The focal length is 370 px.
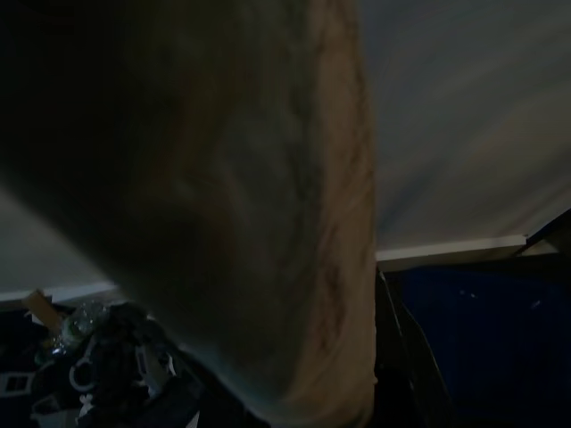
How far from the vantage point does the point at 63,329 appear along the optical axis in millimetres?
653

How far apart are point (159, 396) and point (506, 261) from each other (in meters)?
0.743

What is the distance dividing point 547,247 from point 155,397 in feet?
2.799

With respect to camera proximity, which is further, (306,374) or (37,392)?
(37,392)

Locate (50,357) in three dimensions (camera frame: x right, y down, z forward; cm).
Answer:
(-44.3, 26.9, 67.7)

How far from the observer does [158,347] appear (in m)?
0.644

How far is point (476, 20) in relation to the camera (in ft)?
0.920

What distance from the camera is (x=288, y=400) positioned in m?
0.066

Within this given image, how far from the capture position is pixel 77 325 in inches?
25.75

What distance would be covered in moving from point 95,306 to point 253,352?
69.8cm

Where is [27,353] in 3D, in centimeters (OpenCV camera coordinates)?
(-48.9, 26.4, 68.2)

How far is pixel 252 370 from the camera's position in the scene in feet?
0.231

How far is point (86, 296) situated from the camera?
2.170ft

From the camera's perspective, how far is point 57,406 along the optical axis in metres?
0.648

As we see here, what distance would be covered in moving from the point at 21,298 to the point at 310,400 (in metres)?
0.798

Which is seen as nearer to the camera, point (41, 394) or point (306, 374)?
point (306, 374)

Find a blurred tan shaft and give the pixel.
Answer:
(294, 222)
